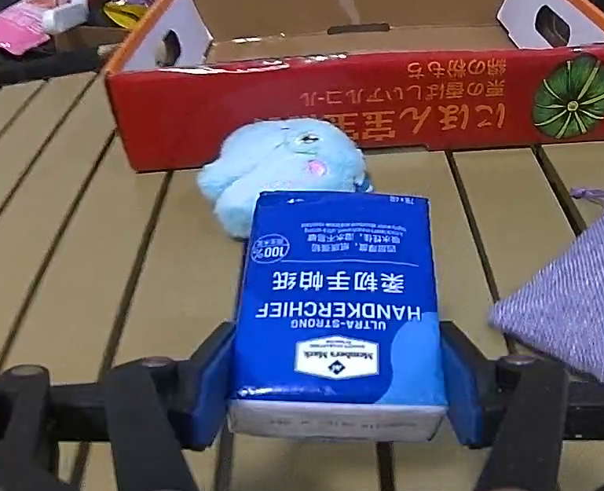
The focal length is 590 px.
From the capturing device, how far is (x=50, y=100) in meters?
0.49

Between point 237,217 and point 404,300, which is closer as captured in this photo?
point 404,300

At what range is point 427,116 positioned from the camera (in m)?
0.34

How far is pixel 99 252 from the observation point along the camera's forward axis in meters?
0.31

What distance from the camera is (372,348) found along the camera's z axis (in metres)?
0.14

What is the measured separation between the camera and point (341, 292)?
0.15 meters

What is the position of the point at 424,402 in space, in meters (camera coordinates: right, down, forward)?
(0.027, 0.036, 0.127)

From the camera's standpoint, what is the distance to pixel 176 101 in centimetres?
33.5

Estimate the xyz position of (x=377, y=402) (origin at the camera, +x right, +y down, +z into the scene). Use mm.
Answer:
(16, 35, 127)

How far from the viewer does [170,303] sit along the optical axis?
0.916 feet

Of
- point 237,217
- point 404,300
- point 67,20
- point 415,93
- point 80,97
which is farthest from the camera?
point 67,20

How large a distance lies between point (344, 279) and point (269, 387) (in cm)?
3.6

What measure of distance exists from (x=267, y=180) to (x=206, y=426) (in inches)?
7.87

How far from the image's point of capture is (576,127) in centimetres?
34.0

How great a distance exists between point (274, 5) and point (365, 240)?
1.374 ft

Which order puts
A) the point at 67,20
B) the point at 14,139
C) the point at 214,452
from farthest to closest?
the point at 67,20 > the point at 14,139 > the point at 214,452

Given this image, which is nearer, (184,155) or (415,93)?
(415,93)

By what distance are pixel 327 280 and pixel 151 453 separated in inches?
3.24

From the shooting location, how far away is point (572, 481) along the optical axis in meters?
0.18

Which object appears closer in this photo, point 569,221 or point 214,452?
point 214,452

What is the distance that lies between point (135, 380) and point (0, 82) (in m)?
0.63

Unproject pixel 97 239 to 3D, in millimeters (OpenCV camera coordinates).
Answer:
(-118, -2, 324)

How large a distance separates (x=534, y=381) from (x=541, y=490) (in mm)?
30
